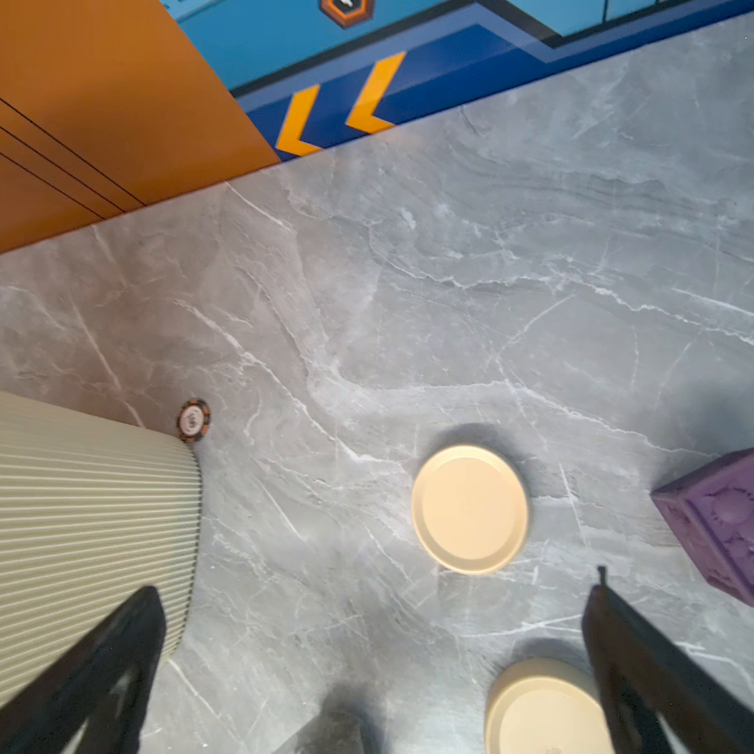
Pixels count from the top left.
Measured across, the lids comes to 80 millimetres.
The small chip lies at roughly 415 millimetres from the camera.
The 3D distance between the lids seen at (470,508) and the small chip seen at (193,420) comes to 276 millimetres.
